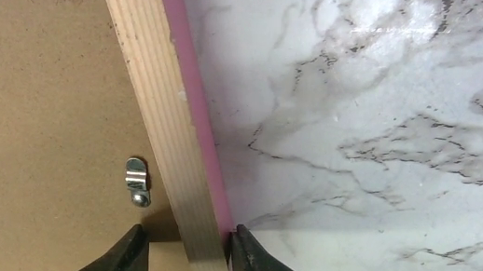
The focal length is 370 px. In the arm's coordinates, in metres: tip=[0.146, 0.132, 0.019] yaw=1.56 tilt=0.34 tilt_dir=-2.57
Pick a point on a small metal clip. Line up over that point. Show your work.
Small metal clip: at (137, 179)
Going straight down, the gripper lands at: (195, 233)
Error right in the picture ≈ -0.025 m
Error up in the picture ≈ 0.021 m
Picture right, in the arm's axes = (cos(yaw), sin(yaw)) = (cos(1.56), sin(1.56)) = (0.011, 1.000)
Picture up, in the arm's axes = (-sin(yaw), cos(yaw)) = (-1.000, 0.011)
Move = error right × picture right + error up × picture up = -0.025 × (0.011, 1.000) + 0.021 × (-1.000, 0.011) = (-0.021, -0.025) m
New position = tip + move = (0.146, 0.132) + (-0.021, -0.025) = (0.125, 0.107) m
Distance to move = √((-0.021)² + (-0.025)²) = 0.033 m
Lined up before the move (within 0.02 m)? 0.033 ≥ 0.02, so no
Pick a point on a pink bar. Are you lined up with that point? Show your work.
Pink bar: at (176, 24)
Going straight down, the gripper lands at: (195, 233)
Error right in the picture ≈ -0.003 m
Error up in the picture ≈ 0.080 m
Picture right, in the arm's axes = (cos(yaw), sin(yaw)) = (cos(1.56), sin(1.56)) = (0.011, 1.000)
Picture up, in the arm's axes = (-sin(yaw), cos(yaw)) = (-1.000, 0.011)
Move = error right × picture right + error up × picture up = -0.003 × (0.011, 1.000) + 0.080 × (-1.000, 0.011) = (-0.080, -0.002) m
New position = tip + move = (0.146, 0.132) + (-0.080, -0.002) = (0.066, 0.130) m
Distance to move = √((-0.080)² + (-0.002)²) = 0.080 m
Lined up (within 0.02 m)? 0.080 ≥ 0.02, so no
